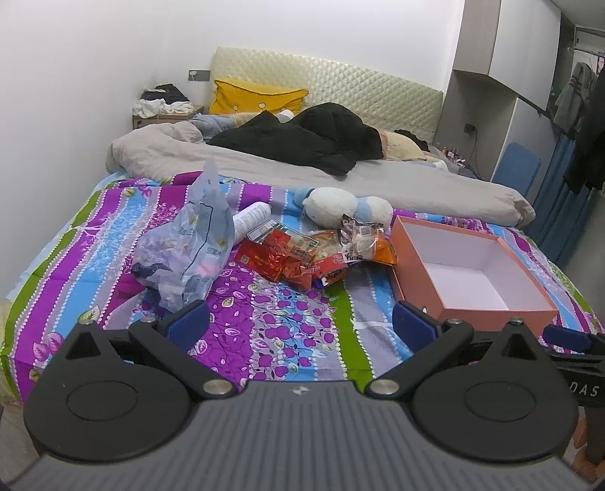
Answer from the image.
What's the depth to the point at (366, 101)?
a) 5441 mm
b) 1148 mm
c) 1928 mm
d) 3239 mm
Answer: c
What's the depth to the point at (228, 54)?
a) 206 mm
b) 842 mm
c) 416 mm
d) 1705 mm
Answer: d
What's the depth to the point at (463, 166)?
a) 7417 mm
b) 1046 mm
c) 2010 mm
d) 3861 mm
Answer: c
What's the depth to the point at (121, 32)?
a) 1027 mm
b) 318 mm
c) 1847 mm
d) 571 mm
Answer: a
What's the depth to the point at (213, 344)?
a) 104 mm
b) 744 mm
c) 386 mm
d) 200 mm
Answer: c
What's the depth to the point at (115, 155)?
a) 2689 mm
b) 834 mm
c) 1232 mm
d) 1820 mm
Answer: b
